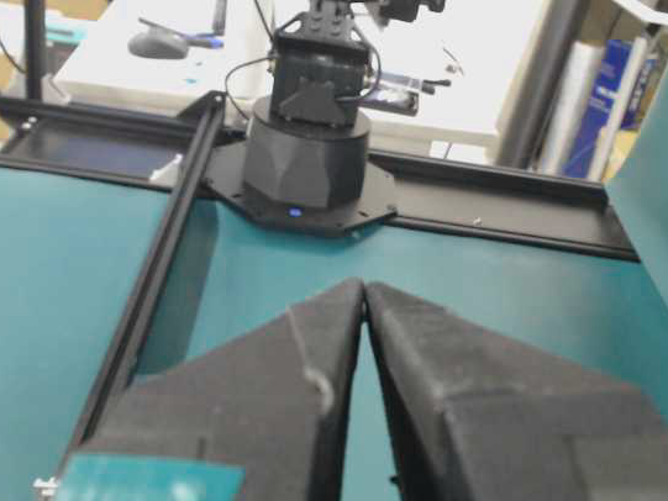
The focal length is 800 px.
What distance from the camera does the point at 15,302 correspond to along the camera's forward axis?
24.77 inches

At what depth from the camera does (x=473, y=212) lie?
927 mm

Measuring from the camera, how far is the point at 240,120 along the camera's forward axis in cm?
104.4

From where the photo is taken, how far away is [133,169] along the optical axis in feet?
2.88

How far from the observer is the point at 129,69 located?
117.1 centimetres

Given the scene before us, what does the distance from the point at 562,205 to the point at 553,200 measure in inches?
0.51

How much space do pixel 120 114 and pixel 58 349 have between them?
0.45 m

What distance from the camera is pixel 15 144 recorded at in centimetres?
88.5

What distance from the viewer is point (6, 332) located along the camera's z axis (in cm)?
59.7

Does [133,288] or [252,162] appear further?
[252,162]

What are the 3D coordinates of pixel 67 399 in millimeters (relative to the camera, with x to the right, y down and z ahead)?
(-182, 101, 546)

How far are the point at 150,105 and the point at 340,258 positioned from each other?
0.48 meters

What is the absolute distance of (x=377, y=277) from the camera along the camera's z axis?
2.498 ft

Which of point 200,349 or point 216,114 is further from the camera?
point 216,114

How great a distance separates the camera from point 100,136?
0.94 meters

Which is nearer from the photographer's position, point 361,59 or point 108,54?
point 361,59

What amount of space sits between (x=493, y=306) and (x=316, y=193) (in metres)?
0.21

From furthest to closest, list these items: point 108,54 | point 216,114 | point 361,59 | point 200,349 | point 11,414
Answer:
point 108,54
point 216,114
point 361,59
point 200,349
point 11,414

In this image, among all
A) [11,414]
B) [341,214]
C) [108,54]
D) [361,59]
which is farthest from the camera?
[108,54]

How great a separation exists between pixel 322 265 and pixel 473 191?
0.968ft

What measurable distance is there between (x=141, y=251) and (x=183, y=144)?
0.26 metres

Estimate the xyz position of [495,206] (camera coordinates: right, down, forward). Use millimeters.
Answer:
(192, -52, 953)

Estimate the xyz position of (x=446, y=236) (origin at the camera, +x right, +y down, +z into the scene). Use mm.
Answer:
(121, -15, 862)
